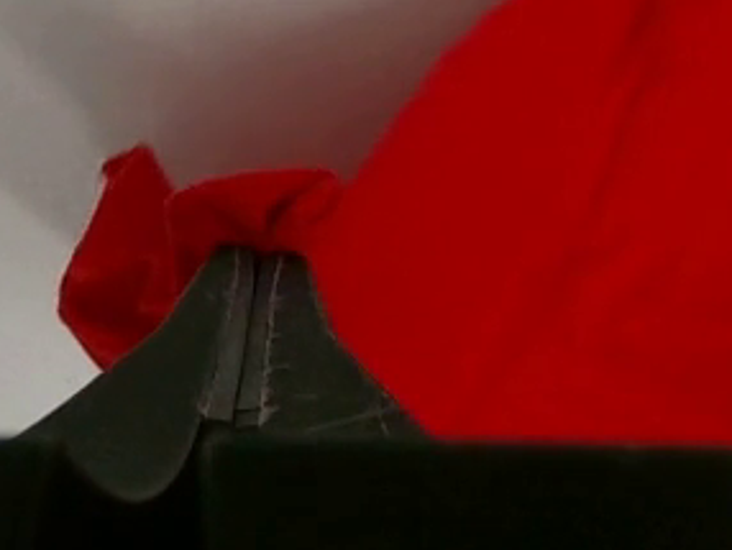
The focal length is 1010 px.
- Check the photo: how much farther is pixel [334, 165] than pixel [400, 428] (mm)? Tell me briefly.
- That's about 200 millimetres.
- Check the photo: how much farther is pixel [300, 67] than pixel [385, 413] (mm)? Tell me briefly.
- That's about 180 millimetres.
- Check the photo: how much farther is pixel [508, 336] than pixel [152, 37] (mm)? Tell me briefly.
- That's about 39 millimetres.
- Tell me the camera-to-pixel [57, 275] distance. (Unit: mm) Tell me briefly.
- The depth is 284 millimetres.
